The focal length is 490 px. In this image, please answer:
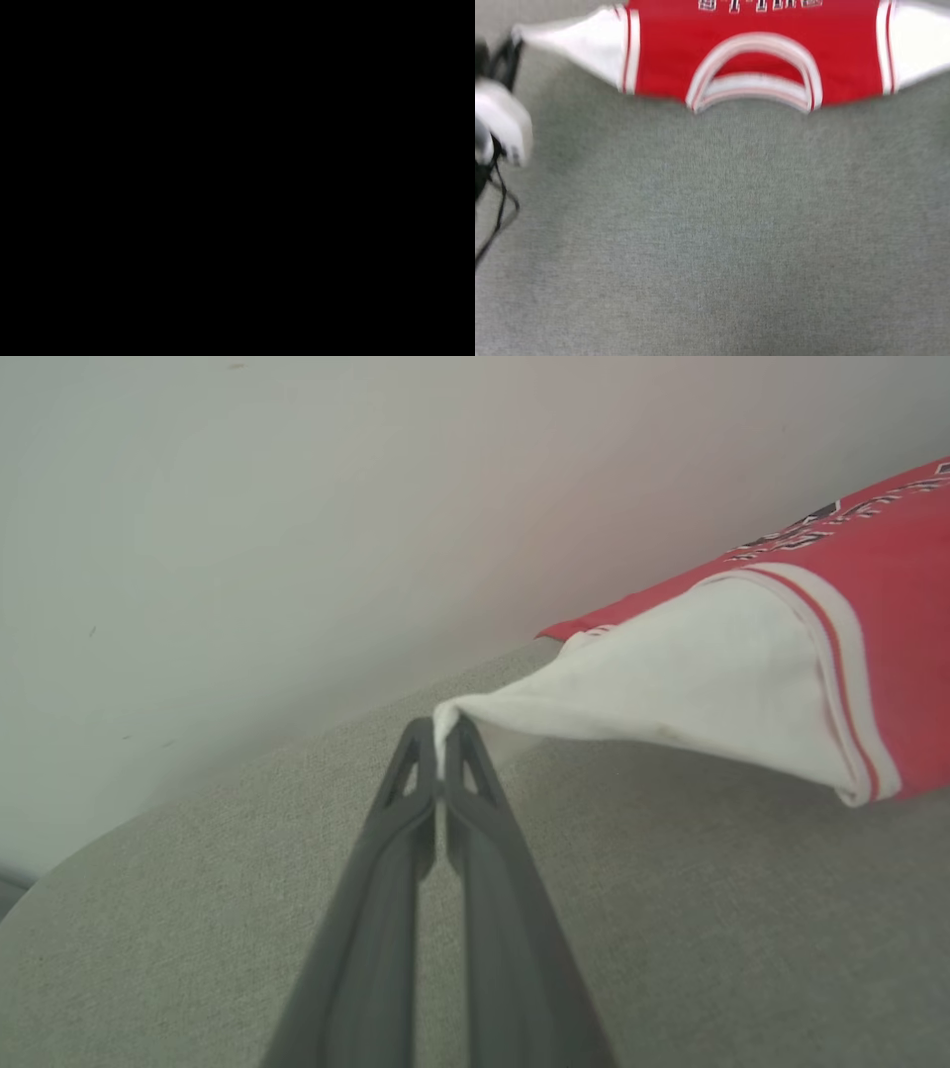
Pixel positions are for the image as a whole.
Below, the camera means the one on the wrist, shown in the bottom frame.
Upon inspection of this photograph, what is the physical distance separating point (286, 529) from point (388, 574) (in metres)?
0.082

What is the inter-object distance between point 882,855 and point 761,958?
5.6 cm

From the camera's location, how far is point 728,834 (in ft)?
0.594

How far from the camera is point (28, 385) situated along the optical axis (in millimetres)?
264

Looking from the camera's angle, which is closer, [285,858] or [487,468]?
[285,858]

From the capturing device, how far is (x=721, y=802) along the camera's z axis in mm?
190

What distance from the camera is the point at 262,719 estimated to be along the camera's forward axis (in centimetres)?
43.9

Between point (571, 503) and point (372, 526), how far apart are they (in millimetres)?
155

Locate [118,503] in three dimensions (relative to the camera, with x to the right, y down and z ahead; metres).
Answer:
(-0.252, -0.148, 0.320)

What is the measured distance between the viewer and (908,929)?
14.7 centimetres

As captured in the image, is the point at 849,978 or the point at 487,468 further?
the point at 487,468

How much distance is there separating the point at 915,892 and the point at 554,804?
122mm

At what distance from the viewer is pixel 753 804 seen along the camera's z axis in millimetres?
186

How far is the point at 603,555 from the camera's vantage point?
40.5 centimetres

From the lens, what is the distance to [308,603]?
1.268ft

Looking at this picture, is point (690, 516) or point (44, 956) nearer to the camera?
point (44, 956)

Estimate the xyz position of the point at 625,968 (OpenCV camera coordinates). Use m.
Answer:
(0.050, 0.085, 0.163)

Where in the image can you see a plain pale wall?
[224, 506]
